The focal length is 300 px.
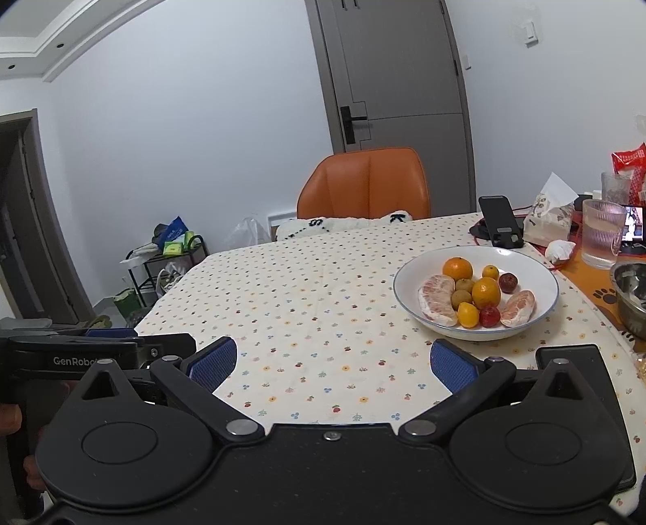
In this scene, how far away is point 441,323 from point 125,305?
7.951 ft

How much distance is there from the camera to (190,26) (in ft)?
4.787

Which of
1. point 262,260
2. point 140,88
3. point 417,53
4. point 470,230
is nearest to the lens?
point 470,230

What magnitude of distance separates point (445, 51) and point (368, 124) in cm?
72.9

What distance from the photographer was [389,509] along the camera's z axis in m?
0.035

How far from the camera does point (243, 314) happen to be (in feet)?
1.447

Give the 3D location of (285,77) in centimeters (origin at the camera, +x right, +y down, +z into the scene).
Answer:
(-24.1, -113.7, 161.5)

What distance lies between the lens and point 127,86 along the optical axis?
1625 mm

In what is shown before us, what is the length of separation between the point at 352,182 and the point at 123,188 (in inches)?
75.59

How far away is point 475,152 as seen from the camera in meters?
1.650

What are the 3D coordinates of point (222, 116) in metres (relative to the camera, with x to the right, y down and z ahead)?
(-0.656, -0.939, 1.726)

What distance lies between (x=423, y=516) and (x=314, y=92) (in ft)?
6.364

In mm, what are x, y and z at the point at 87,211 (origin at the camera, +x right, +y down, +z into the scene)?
(-2056, -449, 2031)

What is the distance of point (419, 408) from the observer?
230 mm

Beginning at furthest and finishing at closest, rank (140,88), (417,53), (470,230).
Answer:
(140,88), (417,53), (470,230)

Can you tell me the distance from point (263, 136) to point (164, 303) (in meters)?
1.519

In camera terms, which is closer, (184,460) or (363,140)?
(184,460)

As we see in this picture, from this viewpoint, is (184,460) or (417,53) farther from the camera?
(417,53)

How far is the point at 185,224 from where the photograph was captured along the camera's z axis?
79.79 inches

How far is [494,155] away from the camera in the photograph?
4.575 feet

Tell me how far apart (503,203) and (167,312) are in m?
0.658

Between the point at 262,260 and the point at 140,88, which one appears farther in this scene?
the point at 140,88

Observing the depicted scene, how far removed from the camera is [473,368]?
8.8 centimetres
